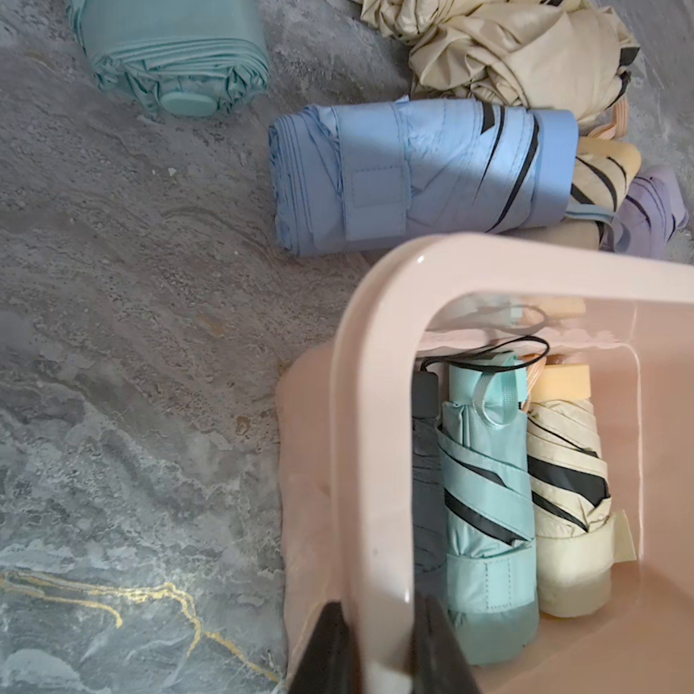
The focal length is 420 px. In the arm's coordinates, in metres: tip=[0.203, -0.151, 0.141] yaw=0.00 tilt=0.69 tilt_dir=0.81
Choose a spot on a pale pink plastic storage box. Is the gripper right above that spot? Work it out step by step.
Pale pink plastic storage box: at (633, 273)
Where the gripper would land: (251, 490)
Gap right in the picture ≈ 0.067 m
Gap up in the picture ≈ 0.076 m
Picture right, in the arm's axes = (cos(yaw), sin(yaw)) = (cos(0.00), sin(0.00)) = (1.000, 0.000)
Picture up, in the arm's axes = (-sin(yaw), cos(yaw)) = (0.000, 1.000)
Move = gap right × picture right + gap up × picture up = 0.067 × (1.000, 0.000) + 0.076 × (0.000, 1.000) = (0.067, 0.076) m
New position = tip + move = (0.203, -0.151) + (0.067, 0.076) = (0.270, -0.075) m
Distance to move = √(0.067² + 0.076²) = 0.101 m
Lined up (within 0.02 m)? 0.101 ≥ 0.02, so no
